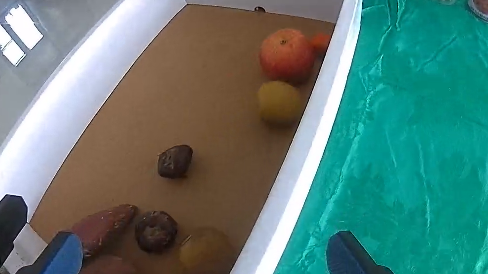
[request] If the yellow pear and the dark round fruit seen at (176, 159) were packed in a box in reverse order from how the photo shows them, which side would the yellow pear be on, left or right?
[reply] Left
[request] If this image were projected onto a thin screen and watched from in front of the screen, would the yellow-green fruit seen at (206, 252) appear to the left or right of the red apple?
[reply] Left
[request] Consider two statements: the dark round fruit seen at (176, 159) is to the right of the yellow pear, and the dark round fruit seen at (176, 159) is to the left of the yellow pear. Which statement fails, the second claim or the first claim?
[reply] The first claim
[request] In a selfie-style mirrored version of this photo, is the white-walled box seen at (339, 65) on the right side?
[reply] No
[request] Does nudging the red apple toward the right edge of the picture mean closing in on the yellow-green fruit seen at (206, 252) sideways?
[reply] No
